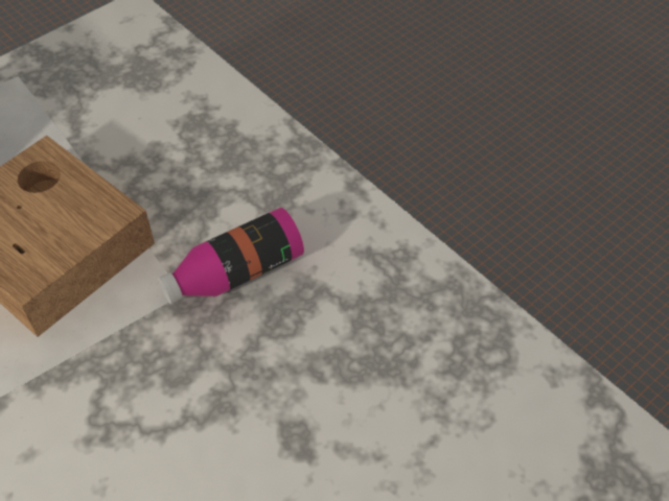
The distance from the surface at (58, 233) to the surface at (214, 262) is 17 cm.
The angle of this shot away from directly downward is 37 deg.
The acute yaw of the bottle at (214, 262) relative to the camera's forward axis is 58 deg.
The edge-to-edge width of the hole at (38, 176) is 5 cm.
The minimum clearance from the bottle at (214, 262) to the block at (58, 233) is 6 cm.
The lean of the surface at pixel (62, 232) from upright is 90 deg.
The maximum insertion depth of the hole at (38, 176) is 3 cm.
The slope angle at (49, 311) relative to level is 90 deg.
